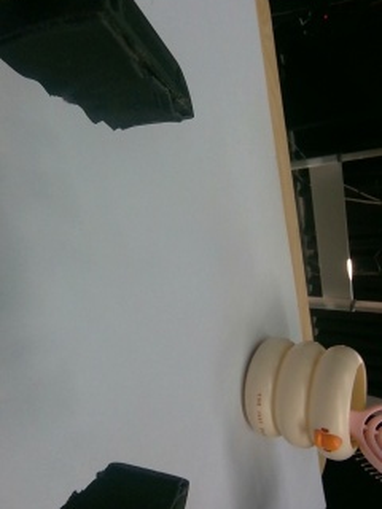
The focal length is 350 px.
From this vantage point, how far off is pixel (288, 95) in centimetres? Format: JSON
{"value_cm": 171}

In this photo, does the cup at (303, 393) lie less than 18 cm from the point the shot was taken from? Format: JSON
{"value": false}

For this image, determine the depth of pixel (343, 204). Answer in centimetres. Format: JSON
{"value_cm": 165}

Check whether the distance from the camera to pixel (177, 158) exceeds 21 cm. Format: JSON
{"value": true}

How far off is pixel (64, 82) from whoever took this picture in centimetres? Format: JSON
{"value_cm": 7}

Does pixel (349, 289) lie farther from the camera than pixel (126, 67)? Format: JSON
{"value": true}

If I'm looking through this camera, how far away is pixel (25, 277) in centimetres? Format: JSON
{"value_cm": 16}

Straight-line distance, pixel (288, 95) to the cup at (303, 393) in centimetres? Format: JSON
{"value_cm": 171}

